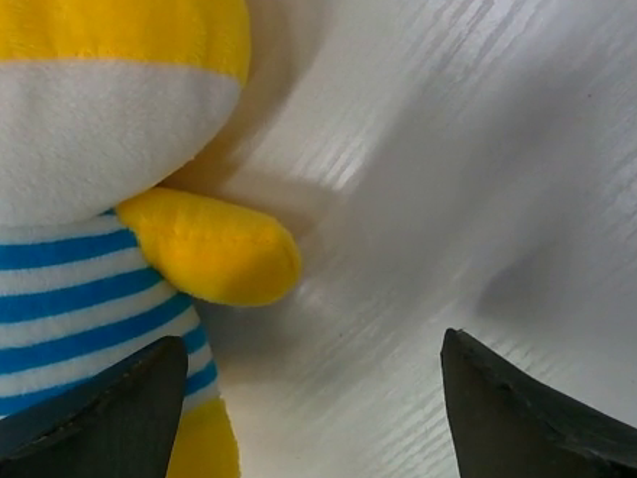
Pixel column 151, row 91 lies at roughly 12.2 cm from the camera.
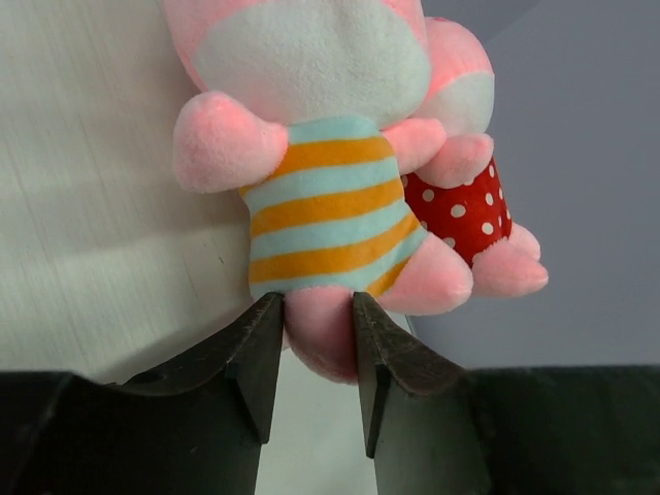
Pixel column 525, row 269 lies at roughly 21.9 cm from the camera.
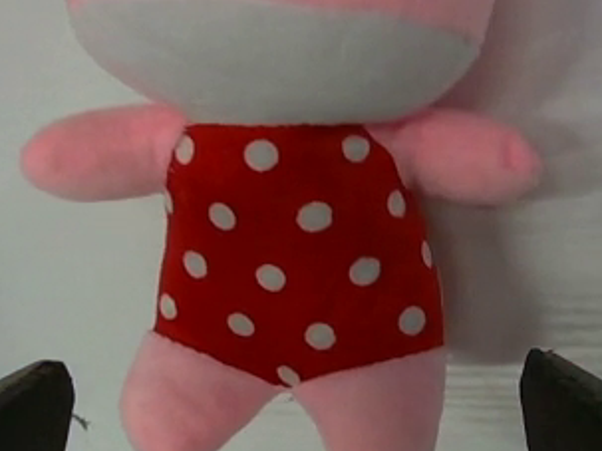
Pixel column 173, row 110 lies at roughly 20.7 cm from the camera.
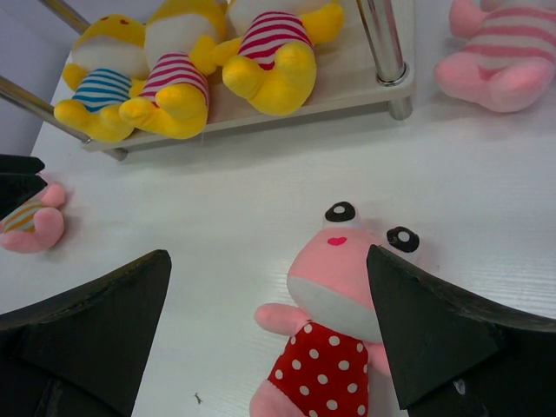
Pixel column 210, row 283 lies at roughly 42.0 cm from the camera.
